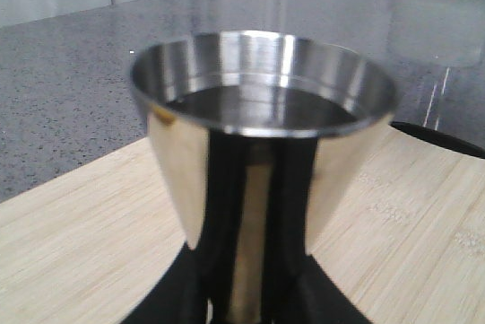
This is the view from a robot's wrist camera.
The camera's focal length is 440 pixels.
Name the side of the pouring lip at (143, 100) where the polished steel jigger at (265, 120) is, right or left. Right
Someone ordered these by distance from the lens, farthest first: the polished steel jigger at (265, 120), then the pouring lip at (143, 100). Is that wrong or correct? Correct
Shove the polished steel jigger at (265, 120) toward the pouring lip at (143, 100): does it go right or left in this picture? Left
